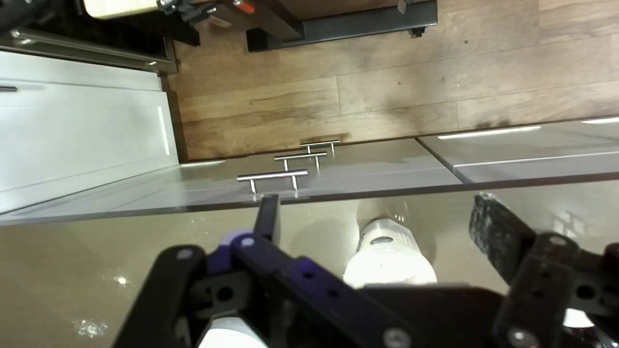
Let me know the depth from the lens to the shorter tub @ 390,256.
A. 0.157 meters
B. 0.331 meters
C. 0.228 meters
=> B
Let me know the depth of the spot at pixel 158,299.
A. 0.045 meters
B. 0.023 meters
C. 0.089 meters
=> C
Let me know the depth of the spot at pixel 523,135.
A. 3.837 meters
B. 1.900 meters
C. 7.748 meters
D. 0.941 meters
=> D
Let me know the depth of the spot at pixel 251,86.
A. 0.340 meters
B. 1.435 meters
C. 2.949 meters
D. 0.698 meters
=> B
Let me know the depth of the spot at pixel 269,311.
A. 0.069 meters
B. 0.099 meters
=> B
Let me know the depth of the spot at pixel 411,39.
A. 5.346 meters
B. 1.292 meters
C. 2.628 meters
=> B
